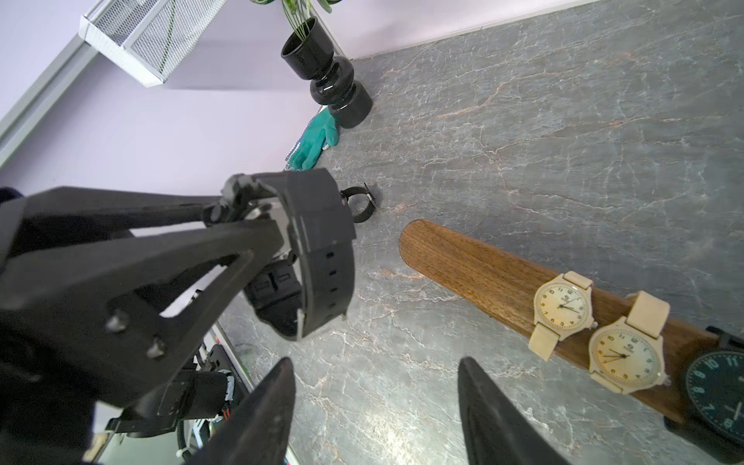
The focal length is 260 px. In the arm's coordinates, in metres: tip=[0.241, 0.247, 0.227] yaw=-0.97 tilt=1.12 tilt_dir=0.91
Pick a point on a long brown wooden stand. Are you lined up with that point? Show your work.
Long brown wooden stand: pixel (486, 275)
Spot straight below the gripper: (497, 394)
Gap right in the picture ≈ 0.026 m, after correcting for the viewing angle (in raw pixels, the point is left of the landing spot)
Gap up in the picture ≈ 0.075 m
Picture right, in the arm's axes = (cos(yaw), sin(yaw)) = (cos(-0.97), sin(-0.97)) = (0.565, -0.825)
Picture up, in the arm's axes = (-sin(yaw), cos(yaw)) = (0.825, 0.565)
Move = gap right · picture right + gap up · picture up = 0.026 · (0.565, -0.825) + 0.075 · (0.825, 0.565) = (0.077, 0.021) m
New position = tip + move = (0.241, 0.247) + (0.077, 0.021) = (0.318, 0.268) m
Distance to move = √(0.077² + 0.021²) = 0.080 m
Lined up (within 0.02 m)? 0.080 ≥ 0.02, so no
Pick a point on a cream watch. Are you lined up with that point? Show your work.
Cream watch: pixel (564, 294)
Spot straight below the gripper: (497, 394)
Gap right in the picture ≈ 0.072 m
Gap up in the picture ≈ 0.050 m
Picture right, in the arm's axes = (cos(yaw), sin(yaw)) = (cos(-0.97), sin(-0.97)) = (0.565, -0.825)
Picture up, in the arm's axes = (-sin(yaw), cos(yaw)) = (0.825, 0.565)
Move = gap right · picture right + gap up · picture up = 0.072 · (0.565, -0.825) + 0.050 · (0.825, 0.565) = (0.082, -0.031) m
New position = tip + move = (0.241, 0.247) + (0.082, -0.031) = (0.323, 0.216) m
Distance to move = √(0.082² + (-0.031)²) = 0.088 m
Lined up (within 0.02 m)? 0.088 ≥ 0.02, so no
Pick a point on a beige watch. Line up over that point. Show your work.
Beige watch: pixel (626, 346)
Spot straight below the gripper: (497, 394)
Gap right in the picture ≈ 0.093 m
Gap up in the picture ≈ 0.019 m
Picture right, in the arm's axes = (cos(yaw), sin(yaw)) = (cos(-0.97), sin(-0.97)) = (0.565, -0.825)
Picture up, in the arm's axes = (-sin(yaw), cos(yaw)) = (0.825, 0.565)
Move = gap right · picture right + gap up · picture up = 0.093 · (0.565, -0.825) + 0.019 · (0.825, 0.565) = (0.068, -0.066) m
New position = tip + move = (0.241, 0.247) + (0.068, -0.066) = (0.309, 0.181) m
Distance to move = √(0.068² + (-0.066)²) = 0.095 m
Lined up before moving (within 0.02 m)? 0.095 ≥ 0.02, so no
